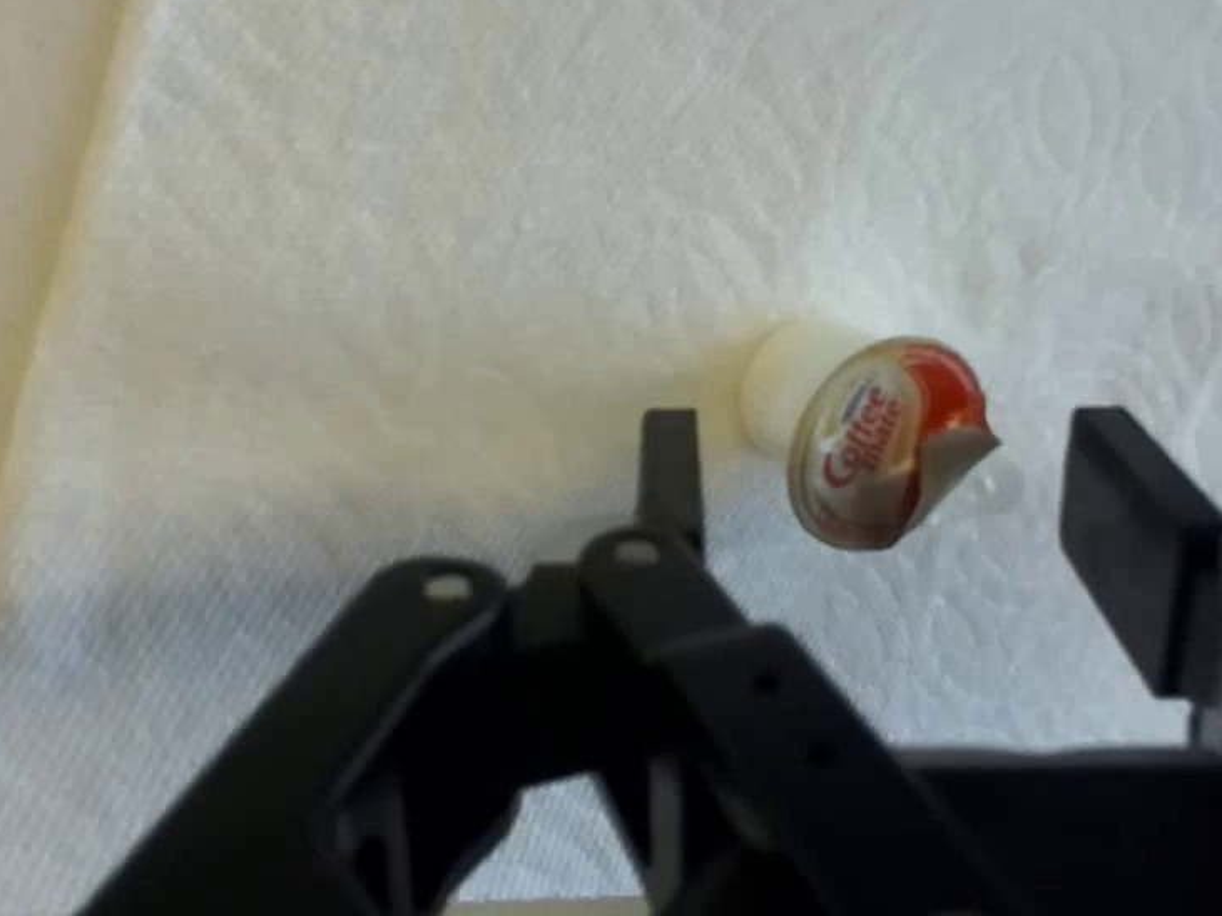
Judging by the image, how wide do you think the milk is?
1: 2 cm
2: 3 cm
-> 2
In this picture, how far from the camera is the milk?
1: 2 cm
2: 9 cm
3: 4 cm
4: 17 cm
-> 4
